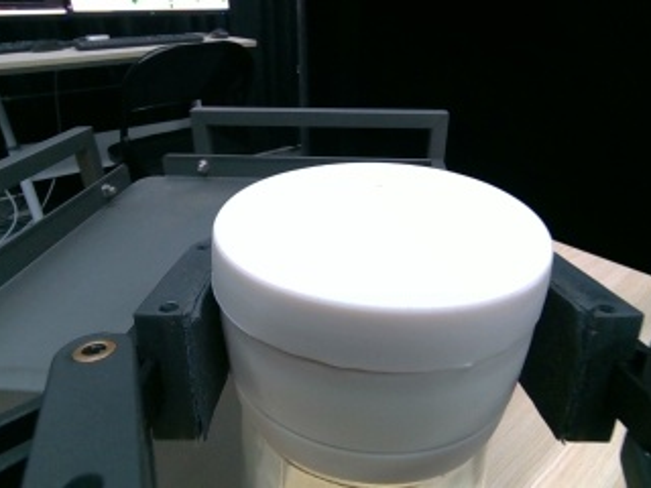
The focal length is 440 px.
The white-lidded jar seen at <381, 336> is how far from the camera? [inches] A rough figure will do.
Maybe 2 inches.
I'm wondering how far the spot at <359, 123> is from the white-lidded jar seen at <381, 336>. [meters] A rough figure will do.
About 0.31 meters apart.
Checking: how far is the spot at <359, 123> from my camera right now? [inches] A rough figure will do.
14 inches, roughly.
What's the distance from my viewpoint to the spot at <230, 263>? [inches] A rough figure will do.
The camera is 3 inches from the spot at <230, 263>.
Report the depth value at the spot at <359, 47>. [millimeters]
1243 millimeters or so.
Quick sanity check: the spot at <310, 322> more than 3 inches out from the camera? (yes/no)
No.
